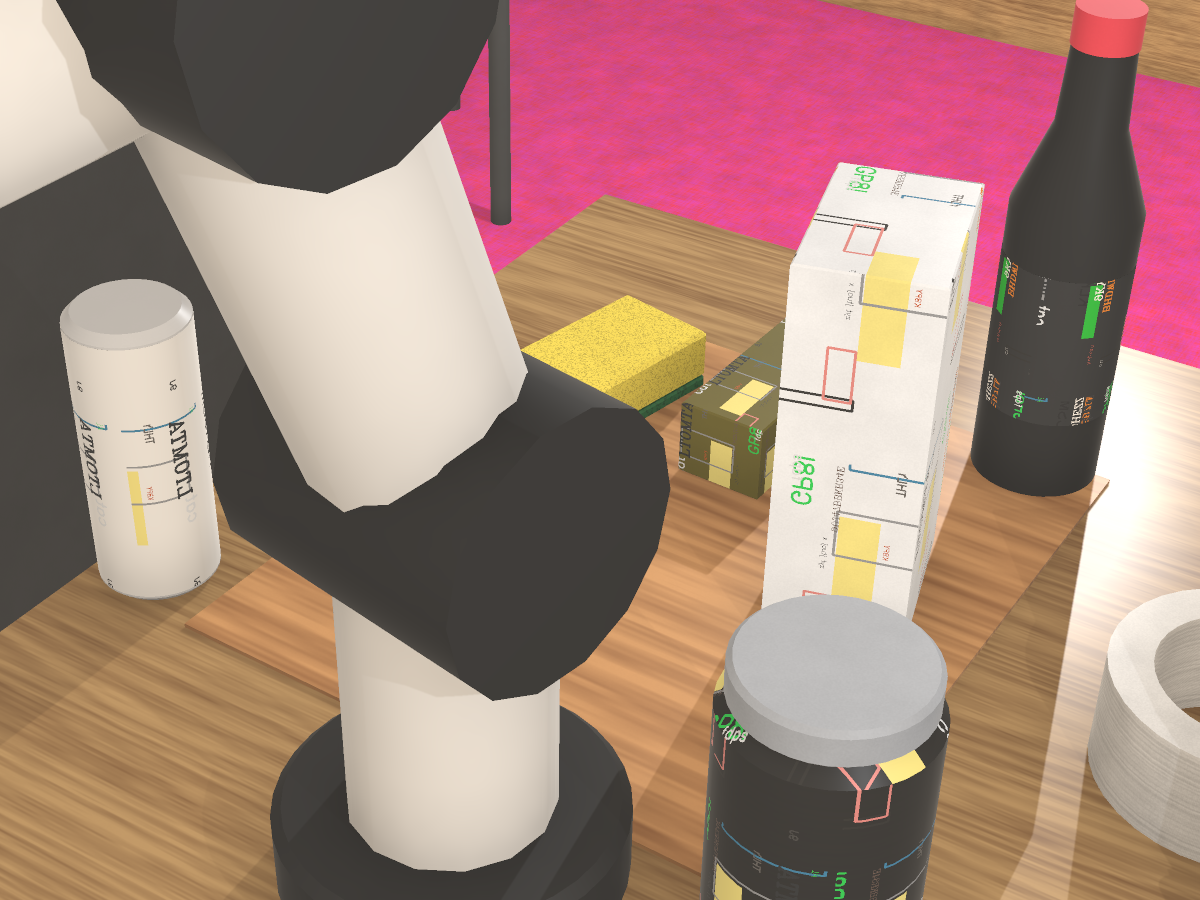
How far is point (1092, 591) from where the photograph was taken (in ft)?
2.83

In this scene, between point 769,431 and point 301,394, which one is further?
point 769,431

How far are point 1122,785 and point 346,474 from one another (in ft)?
1.14

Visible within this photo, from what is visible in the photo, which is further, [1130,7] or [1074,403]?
[1074,403]

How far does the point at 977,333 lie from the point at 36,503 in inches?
21.82

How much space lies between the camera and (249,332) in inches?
20.75

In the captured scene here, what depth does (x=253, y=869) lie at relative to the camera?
0.71 m

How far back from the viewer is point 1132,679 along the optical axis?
29.11 inches

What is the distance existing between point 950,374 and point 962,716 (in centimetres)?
13.9

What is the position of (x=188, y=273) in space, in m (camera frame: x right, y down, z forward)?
(-0.255, -0.109, 1.204)

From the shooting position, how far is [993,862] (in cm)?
72.5

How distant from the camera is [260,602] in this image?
2.760 feet

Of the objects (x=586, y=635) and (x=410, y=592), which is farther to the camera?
(x=586, y=635)

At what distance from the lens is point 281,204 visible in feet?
1.58

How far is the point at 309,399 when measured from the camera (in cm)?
54.0

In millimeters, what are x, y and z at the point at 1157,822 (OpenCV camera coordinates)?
(209, 140, 730)

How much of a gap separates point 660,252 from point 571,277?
5.9 cm

